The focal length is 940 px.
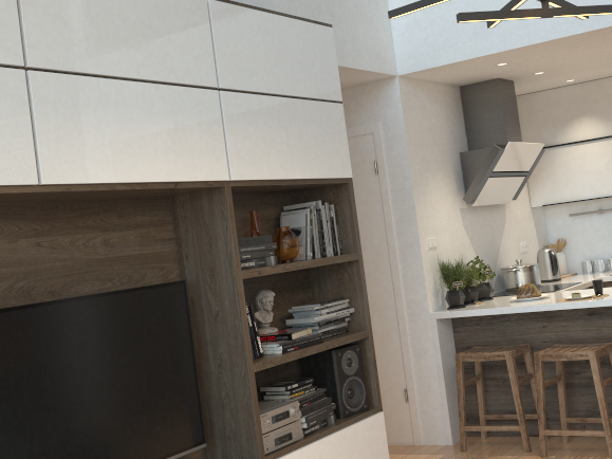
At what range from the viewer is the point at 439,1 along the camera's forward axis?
123 inches

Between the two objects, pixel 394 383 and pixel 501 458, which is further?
pixel 394 383

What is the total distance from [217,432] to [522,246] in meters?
4.12

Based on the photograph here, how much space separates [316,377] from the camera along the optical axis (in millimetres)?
4650

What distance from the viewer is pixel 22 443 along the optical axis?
10.4 ft

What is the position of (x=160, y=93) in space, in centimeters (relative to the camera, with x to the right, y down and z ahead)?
(-56, -53, 364)

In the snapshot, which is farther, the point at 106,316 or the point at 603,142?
the point at 603,142

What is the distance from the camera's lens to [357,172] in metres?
6.26

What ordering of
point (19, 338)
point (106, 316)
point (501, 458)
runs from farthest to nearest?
point (501, 458)
point (106, 316)
point (19, 338)

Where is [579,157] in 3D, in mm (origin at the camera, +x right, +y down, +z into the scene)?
(2216, -586, 7506)

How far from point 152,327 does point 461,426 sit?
2697 mm

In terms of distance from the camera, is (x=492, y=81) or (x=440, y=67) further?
(x=492, y=81)

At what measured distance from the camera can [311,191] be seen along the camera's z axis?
16.0 ft

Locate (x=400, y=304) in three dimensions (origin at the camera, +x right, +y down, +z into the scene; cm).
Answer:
(62, 49, 613)

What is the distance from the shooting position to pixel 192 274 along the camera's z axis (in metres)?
4.06

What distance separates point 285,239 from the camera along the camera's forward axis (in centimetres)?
441

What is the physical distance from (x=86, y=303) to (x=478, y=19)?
174cm

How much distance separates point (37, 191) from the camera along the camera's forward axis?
3115 millimetres

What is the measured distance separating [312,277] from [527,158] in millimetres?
2689

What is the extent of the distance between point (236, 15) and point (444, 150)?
2745 millimetres

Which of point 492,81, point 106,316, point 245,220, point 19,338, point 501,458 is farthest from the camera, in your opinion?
point 492,81

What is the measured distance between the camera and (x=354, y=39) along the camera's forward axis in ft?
18.5

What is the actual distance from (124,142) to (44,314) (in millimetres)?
676
